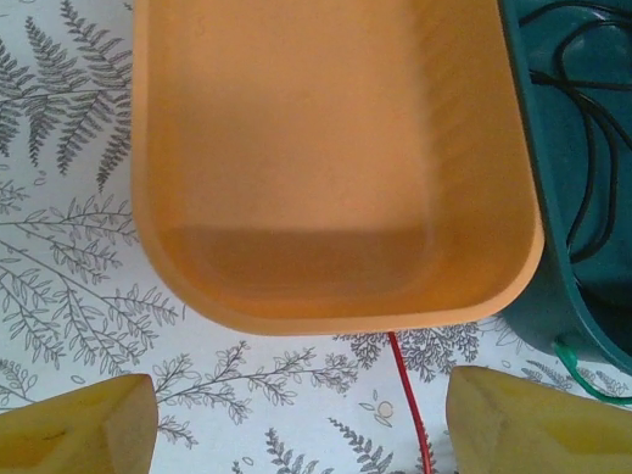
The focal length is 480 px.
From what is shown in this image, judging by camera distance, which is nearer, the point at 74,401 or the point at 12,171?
the point at 74,401

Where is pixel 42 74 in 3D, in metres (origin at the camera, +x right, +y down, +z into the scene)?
(-0.130, -0.077, 0.215)

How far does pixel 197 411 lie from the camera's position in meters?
0.20

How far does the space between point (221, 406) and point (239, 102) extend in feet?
0.48

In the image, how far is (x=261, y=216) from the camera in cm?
22.8

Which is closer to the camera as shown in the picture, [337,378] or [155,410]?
[155,410]

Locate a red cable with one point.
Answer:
(410, 403)

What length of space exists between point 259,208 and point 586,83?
228 millimetres

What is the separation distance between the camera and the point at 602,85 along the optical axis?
0.31 metres

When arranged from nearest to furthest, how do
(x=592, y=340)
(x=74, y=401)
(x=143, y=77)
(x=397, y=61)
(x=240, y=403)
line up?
(x=74, y=401), (x=143, y=77), (x=592, y=340), (x=240, y=403), (x=397, y=61)

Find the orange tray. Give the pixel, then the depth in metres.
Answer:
[325,148], 0.246 metres

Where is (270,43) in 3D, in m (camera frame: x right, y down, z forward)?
(-0.024, -0.104, 0.251)

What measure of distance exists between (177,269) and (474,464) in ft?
0.34

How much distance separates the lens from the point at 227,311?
15.3 centimetres

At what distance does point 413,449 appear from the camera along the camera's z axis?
228mm

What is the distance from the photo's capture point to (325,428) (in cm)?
21.8

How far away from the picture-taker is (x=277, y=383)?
0.22 metres

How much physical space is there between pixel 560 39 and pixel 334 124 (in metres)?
0.17

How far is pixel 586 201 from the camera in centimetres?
28.2
